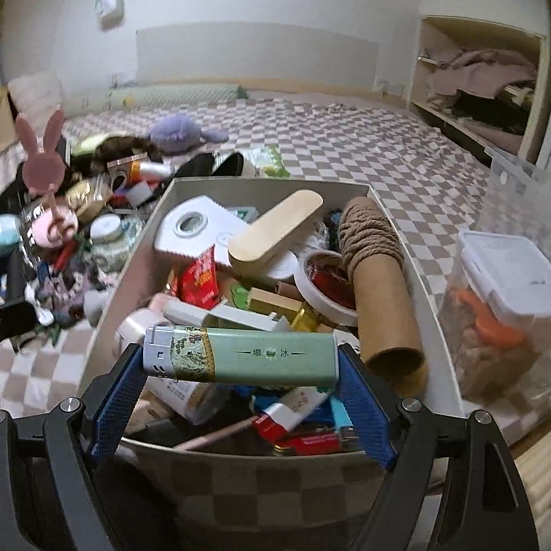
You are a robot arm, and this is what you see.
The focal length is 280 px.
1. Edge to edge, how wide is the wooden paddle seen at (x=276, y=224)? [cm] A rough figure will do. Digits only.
4
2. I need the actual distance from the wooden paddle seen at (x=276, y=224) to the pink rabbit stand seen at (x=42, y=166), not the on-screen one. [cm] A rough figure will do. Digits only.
35
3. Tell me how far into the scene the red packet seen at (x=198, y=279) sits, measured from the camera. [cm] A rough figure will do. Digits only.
24
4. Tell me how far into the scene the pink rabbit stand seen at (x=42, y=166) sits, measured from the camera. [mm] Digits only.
316
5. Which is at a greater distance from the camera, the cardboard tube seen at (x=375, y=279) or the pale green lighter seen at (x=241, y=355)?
cardboard tube
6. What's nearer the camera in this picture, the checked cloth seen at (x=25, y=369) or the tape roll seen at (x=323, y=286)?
tape roll
